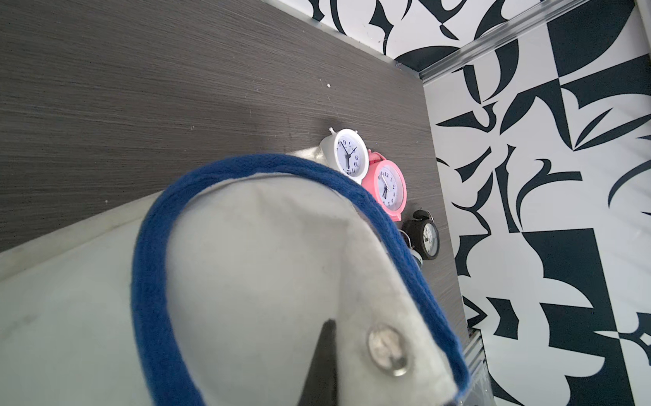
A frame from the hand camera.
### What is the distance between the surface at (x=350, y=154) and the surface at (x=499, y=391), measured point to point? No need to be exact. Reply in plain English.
Estimated: 77 cm.

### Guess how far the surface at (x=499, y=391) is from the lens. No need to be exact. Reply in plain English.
I'd say 73 cm.

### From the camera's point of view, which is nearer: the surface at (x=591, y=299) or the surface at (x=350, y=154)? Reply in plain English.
It's the surface at (x=350, y=154).

